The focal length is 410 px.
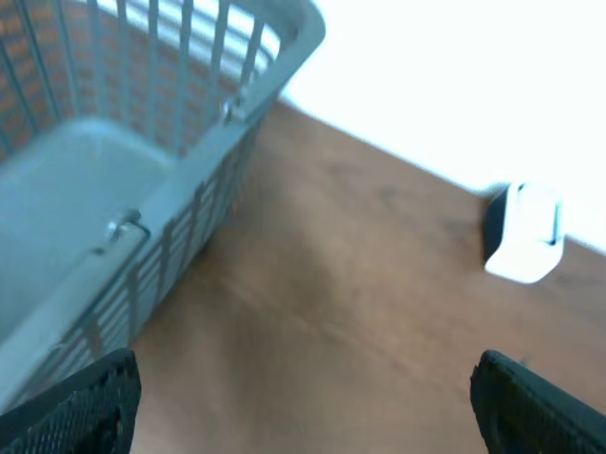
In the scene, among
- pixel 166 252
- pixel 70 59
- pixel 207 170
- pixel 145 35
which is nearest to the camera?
pixel 207 170

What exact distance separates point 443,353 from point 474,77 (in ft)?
1.202

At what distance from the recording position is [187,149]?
0.497m

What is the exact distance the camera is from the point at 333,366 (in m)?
0.459

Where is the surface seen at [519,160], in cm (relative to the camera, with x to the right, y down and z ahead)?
(32.9, -10.1, 62.0)

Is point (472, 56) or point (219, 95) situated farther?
point (472, 56)

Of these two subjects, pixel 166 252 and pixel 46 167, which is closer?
pixel 166 252

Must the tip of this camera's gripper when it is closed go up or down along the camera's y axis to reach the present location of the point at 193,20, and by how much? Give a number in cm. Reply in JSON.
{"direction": "up", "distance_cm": 22.2}

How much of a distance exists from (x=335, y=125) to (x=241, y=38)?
1.119 ft

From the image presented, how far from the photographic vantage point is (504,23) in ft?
1.606

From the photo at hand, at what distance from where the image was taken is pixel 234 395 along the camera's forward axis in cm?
41.4

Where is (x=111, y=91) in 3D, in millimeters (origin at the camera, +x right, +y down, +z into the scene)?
(-221, -157, 472)

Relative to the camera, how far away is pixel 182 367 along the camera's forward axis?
0.415 metres

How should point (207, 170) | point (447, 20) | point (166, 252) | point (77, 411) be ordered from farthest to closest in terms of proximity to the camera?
point (447, 20)
point (166, 252)
point (207, 170)
point (77, 411)

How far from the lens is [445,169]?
679 mm

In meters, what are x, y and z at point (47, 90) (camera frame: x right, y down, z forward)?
(-0.281, -0.151, 0.448)

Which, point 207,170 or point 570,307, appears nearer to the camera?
point 207,170

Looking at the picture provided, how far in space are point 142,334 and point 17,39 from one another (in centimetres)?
31.3

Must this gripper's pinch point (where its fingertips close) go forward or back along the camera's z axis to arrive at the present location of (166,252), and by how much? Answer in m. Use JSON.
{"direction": "forward", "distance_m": 0.195}

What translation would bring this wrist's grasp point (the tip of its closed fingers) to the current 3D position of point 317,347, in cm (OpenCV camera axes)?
(1.7, 10.3, 37.1)

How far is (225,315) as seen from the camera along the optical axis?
17.98 inches

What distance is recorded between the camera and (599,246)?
2.264 feet

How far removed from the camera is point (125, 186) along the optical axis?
1.567 ft

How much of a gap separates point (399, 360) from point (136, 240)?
0.388m

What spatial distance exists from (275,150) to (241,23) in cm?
27.3

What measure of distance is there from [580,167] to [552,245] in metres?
0.133

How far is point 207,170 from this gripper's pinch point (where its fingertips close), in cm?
14.4
